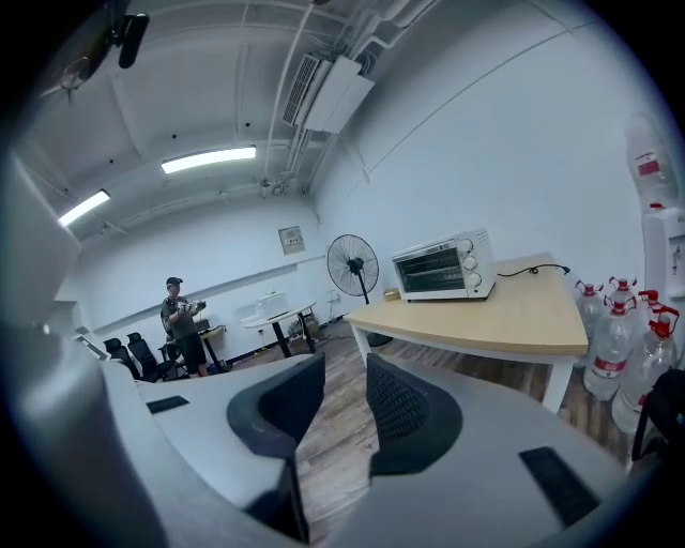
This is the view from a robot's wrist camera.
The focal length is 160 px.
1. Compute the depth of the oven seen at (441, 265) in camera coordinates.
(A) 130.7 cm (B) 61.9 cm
B
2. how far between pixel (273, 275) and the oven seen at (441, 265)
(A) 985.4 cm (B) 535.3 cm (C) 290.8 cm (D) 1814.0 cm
C
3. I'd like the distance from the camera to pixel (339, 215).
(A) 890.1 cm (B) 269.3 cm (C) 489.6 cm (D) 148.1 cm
B
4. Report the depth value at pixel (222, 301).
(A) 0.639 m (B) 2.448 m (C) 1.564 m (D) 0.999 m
B
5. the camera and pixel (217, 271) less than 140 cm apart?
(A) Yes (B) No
B
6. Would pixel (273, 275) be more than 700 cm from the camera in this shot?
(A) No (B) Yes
A
